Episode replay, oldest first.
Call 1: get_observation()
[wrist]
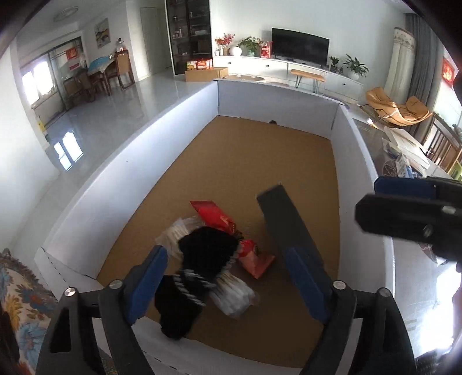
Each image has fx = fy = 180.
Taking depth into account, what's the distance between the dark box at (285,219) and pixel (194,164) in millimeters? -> 196
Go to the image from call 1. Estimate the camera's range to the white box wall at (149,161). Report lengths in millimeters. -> 242
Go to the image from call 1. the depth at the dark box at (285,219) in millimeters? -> 155
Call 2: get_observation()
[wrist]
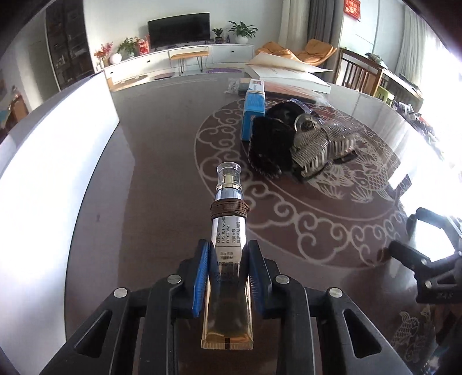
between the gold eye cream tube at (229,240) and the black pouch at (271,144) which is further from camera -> black pouch
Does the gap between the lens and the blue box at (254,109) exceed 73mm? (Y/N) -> Y
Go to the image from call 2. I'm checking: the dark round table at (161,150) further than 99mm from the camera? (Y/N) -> Y
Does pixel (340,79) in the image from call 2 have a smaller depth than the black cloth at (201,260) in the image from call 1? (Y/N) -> N
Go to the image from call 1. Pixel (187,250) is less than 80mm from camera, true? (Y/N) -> N
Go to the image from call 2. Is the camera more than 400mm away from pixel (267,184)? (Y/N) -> N
